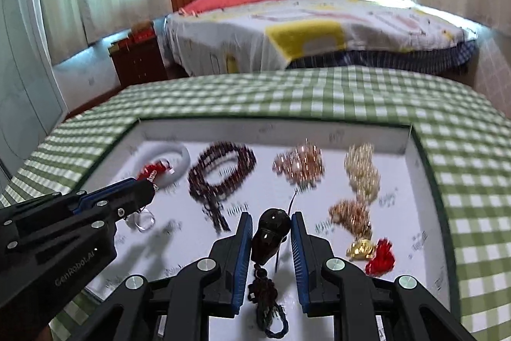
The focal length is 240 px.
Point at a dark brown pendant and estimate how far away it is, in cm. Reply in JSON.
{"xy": [270, 234], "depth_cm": 11.4}
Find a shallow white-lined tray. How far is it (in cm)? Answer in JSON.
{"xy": [272, 128], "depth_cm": 24.3}
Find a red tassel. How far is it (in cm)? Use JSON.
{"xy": [382, 260], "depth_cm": 13.7}
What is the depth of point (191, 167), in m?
0.220
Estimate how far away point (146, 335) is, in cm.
5.1
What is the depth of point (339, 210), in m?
0.173
